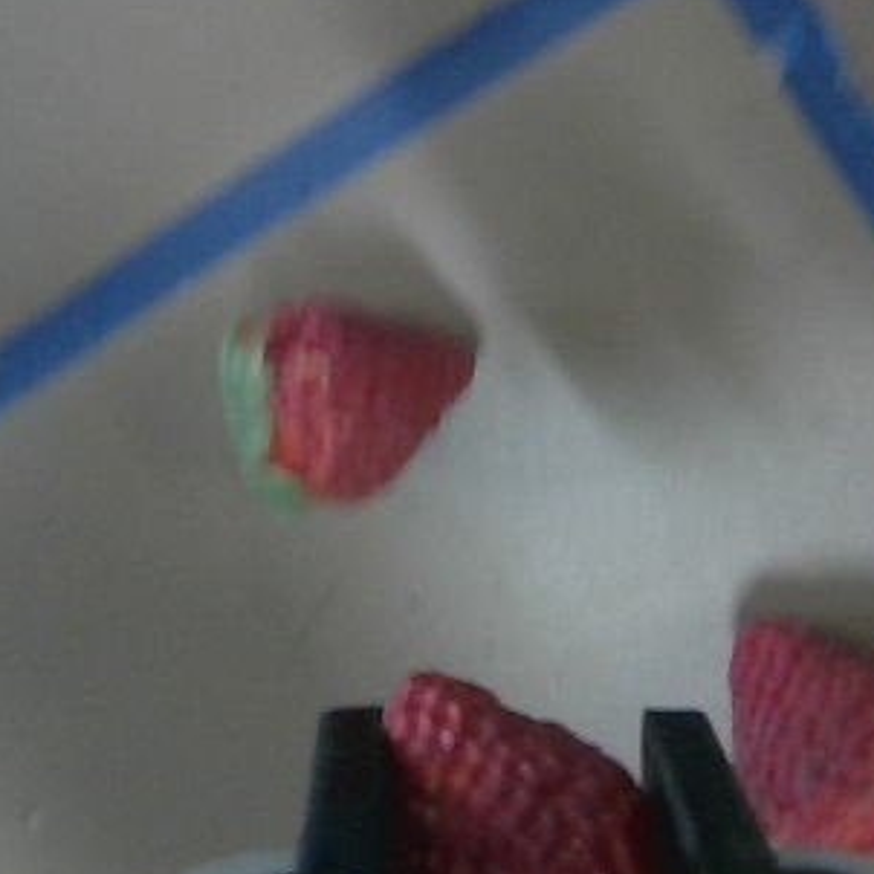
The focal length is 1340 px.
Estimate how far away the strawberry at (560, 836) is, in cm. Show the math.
Real size ≈ 2.6 cm
Endpoints: (406, 836), (649, 836)
Size in the image = 649 − 406 = 243 px
Depth = focal length × real size ÷ size in the image = 1340 × 2.6 ÷ 243 = 14.3 cm
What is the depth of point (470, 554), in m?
0.216
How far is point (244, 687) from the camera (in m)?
0.232
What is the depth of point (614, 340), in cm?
20.1
